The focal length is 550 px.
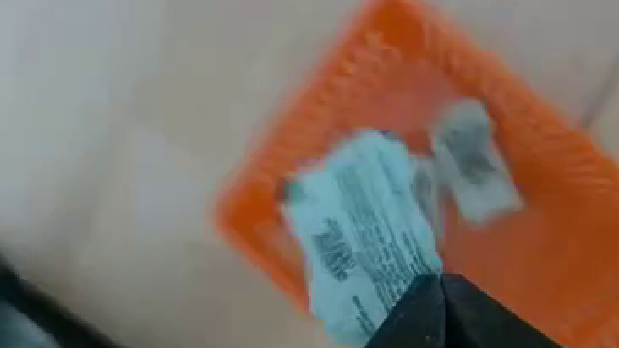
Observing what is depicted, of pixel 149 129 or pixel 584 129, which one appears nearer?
pixel 584 129

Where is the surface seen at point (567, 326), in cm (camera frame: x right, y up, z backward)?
(11.1, -6.6, -22.0)

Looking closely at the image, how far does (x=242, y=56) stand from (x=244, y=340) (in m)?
0.14

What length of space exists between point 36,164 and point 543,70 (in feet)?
0.83

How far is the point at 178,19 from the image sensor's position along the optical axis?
26.9 cm

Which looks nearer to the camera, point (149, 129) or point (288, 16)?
point (288, 16)

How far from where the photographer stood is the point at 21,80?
0.984 feet

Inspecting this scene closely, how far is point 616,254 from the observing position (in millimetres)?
213

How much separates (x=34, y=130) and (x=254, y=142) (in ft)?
0.39

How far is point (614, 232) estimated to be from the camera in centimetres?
21.2

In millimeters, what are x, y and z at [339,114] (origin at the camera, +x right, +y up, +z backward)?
(14, 26, -240)

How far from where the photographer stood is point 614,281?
0.21m

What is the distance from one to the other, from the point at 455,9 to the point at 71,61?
7.42 inches

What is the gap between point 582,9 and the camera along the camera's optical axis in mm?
213

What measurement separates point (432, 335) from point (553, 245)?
0.567ft

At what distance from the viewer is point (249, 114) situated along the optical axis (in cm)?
26.4

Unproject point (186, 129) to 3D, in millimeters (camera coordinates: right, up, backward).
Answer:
(-58, 21, -275)

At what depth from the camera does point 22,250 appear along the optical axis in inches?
12.30

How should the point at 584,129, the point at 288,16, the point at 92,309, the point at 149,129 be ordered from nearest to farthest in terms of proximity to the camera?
the point at 584,129 → the point at 288,16 → the point at 149,129 → the point at 92,309

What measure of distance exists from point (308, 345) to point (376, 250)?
0.17 metres

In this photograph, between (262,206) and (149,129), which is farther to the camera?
(149,129)

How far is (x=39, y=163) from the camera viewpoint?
30.2 centimetres

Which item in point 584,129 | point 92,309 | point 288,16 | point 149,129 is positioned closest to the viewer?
point 584,129
